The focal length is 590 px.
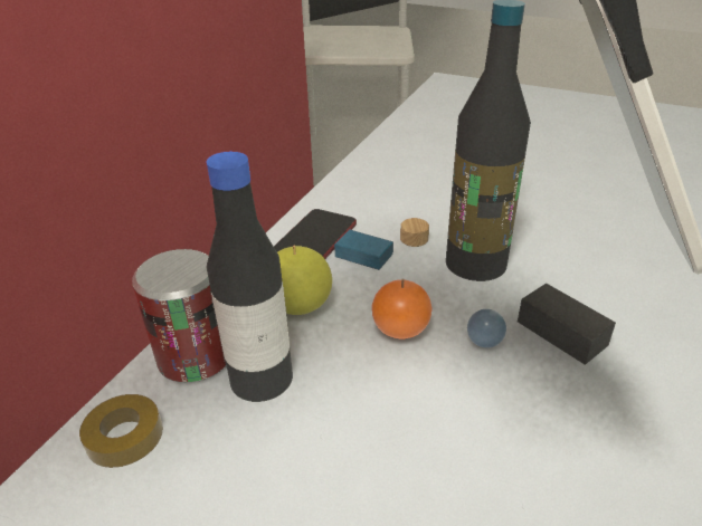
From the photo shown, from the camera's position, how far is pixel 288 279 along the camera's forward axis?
610mm

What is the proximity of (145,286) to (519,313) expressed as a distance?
1.225 ft

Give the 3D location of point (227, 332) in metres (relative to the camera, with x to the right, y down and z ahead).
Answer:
(-0.105, 0.059, 0.511)

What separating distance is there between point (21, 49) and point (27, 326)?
1.269 ft

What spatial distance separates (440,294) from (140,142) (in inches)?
24.32

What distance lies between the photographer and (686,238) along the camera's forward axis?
28.5 cm

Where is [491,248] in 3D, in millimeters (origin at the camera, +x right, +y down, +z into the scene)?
(160, -17, 669)

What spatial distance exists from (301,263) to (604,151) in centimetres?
63.0

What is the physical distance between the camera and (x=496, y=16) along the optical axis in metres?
0.550

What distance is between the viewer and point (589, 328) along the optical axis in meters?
0.573

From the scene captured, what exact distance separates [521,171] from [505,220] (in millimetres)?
57

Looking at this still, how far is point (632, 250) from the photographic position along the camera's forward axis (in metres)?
0.741

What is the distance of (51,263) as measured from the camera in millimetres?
909

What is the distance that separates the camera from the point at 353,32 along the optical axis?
7.477ft

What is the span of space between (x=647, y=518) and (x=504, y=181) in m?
0.341

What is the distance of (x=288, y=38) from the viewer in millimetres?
1369

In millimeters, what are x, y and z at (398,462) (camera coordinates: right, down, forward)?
(40, 168, 495)

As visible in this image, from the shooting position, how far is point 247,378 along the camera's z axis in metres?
0.537
